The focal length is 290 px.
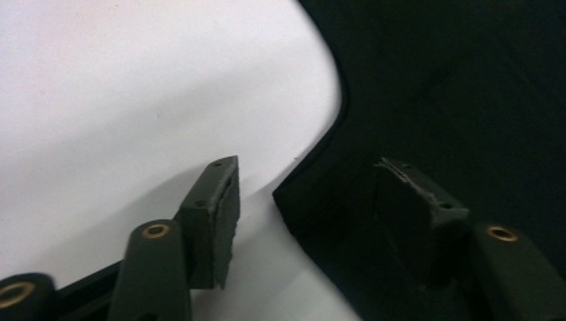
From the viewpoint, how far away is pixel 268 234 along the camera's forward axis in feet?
0.36

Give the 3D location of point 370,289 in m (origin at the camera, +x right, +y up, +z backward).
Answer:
(0.033, -0.048, -0.108)

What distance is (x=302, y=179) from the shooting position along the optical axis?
0.387 ft

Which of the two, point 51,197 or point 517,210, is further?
point 517,210

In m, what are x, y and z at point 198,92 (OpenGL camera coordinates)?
(-0.037, 0.030, -0.127)

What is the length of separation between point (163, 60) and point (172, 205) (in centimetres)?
6.6

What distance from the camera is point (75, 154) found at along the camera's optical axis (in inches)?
4.18

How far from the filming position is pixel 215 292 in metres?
0.10

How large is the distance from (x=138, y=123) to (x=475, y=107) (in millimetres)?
168

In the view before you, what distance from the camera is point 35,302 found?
49mm

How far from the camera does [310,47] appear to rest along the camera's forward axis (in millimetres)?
151

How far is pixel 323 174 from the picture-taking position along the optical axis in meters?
0.12

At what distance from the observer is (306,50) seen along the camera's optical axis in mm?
149

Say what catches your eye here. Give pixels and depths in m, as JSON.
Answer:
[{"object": "cloth", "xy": [467, 86], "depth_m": 0.162}]

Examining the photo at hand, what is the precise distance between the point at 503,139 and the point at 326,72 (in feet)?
0.33

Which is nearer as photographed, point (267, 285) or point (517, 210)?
point (267, 285)

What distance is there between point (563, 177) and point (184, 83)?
7.68 inches

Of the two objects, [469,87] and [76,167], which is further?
[469,87]
